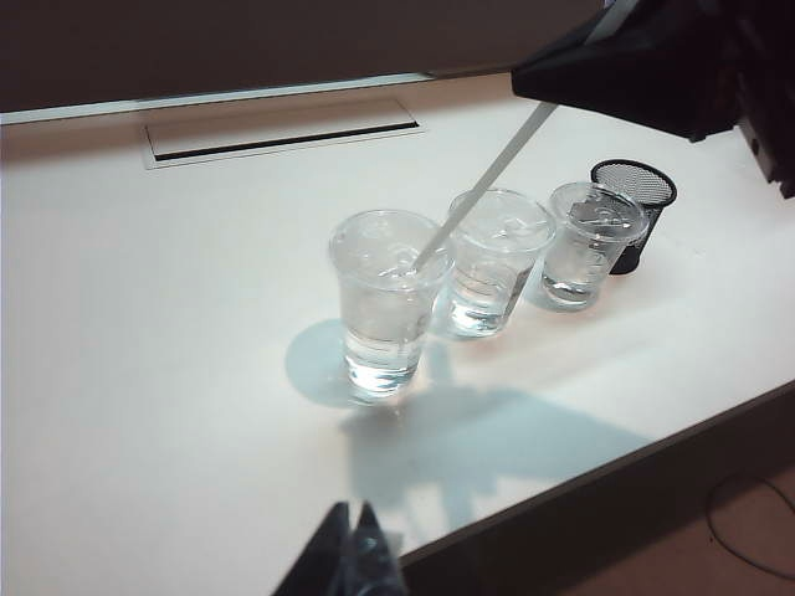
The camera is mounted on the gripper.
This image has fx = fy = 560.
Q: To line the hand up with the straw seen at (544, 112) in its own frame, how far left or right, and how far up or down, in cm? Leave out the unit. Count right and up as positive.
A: 7.3, 2.6
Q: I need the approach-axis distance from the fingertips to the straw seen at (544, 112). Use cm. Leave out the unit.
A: 22.1
